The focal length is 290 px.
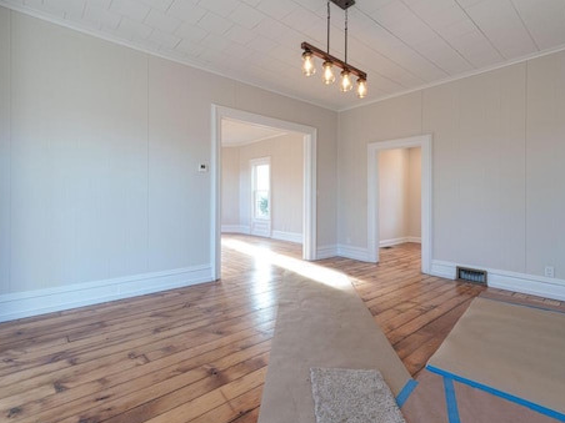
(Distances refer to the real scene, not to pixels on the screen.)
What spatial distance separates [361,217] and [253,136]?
13.5ft

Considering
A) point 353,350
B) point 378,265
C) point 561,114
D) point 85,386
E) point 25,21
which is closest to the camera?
point 85,386

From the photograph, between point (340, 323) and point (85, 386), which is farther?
point (340, 323)

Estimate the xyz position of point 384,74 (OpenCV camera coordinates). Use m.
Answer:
(1.41, -1.93, 4.09)

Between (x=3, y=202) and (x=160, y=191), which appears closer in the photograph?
(x=3, y=202)

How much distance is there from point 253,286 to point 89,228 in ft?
6.61

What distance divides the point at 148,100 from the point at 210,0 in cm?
139

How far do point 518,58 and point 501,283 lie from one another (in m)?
2.81

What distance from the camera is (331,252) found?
579 cm

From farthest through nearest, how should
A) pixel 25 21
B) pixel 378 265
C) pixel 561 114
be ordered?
pixel 378 265 > pixel 561 114 > pixel 25 21

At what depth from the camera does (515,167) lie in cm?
375

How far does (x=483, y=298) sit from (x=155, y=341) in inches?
137

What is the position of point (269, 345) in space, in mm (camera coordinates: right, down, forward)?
(-111, 1035, 2277)

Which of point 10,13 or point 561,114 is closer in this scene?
point 10,13

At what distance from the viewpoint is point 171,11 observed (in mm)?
2663

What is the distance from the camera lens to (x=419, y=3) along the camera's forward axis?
2.60 meters

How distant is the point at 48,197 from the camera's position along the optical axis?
277cm

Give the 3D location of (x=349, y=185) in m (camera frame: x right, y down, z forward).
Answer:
(1.27, -0.51, 5.65)

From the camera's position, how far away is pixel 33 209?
2.69 metres

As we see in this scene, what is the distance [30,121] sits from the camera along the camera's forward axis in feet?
8.71

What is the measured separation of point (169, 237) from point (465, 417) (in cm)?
322

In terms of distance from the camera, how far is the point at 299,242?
24.4 ft

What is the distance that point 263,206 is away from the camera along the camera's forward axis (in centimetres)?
876
